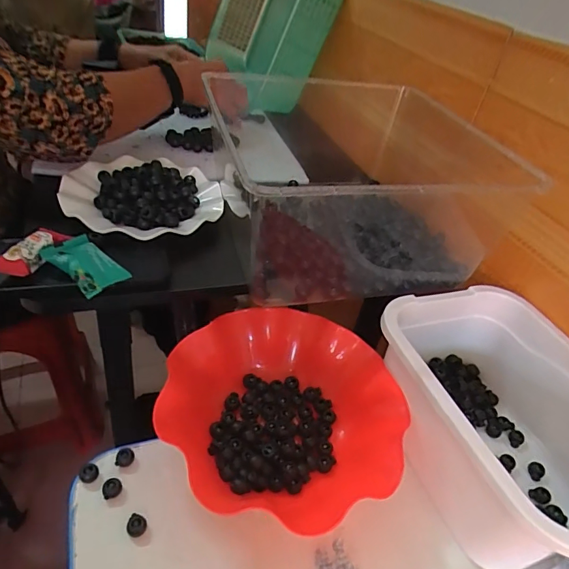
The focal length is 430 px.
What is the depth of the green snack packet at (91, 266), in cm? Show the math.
Opposite edges: (39, 252), (131, 276)
Real size ≈ 8.9 cm
Apparent size = √((131 − 39)² + (276 − 252)²) = 95 px
Depth = focal length × real size ÷ apparent size = 430 × 8.9 ÷ 95 = 40.3 cm
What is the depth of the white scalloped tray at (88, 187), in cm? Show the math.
Opposite edges: (56, 194), (223, 205)
Real size ≈ 20.2 cm
Apparent size = √((223 − 56)² + (205 − 194)²) = 167 px
Depth = focal length × real size ÷ apparent size = 430 × 20.2 ÷ 167 = 52.0 cm
